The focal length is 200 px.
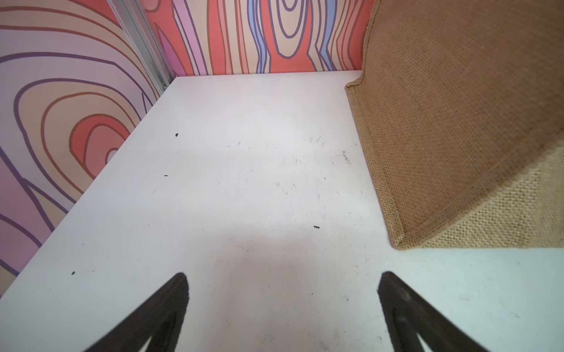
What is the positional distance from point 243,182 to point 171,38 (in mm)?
352

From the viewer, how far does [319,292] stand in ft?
0.501

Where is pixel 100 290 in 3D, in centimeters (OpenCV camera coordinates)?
(-15.1, 9.1, 16.4)

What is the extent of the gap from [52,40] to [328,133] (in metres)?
0.366

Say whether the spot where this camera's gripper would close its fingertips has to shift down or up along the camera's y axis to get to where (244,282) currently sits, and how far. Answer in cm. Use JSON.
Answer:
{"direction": "down", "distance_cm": 3.2}

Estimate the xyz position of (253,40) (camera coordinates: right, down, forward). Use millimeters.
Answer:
(-53, -239, 378)

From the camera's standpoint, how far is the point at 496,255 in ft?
0.518

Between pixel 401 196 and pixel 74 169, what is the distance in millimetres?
405

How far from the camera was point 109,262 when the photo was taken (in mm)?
178

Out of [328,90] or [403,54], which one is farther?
[328,90]

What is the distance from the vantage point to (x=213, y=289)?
6.24 inches

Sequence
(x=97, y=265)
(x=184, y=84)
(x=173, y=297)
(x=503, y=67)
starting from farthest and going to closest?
1. (x=184, y=84)
2. (x=97, y=265)
3. (x=503, y=67)
4. (x=173, y=297)

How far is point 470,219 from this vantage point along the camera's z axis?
126 millimetres

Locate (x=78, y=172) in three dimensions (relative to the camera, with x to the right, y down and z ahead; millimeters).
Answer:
(-284, -3, 275)

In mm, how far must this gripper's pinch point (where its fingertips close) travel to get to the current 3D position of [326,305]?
74

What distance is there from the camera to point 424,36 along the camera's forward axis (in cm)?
16.5

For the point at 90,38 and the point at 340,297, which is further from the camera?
the point at 90,38

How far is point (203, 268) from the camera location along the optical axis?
16.9cm

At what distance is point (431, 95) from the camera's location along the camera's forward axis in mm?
156

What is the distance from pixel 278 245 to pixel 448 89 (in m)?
0.172

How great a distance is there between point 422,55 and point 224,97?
0.904 ft

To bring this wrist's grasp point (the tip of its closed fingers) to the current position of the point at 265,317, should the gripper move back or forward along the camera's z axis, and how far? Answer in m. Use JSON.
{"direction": "forward", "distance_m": 0.050}

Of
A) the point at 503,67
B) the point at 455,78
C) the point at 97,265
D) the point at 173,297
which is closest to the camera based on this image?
the point at 173,297

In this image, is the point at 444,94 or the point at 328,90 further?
the point at 328,90

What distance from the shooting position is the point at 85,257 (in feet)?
0.598

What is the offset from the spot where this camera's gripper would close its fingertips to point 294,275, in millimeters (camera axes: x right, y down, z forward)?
(10, 27, 65)

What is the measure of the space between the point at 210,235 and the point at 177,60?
391mm
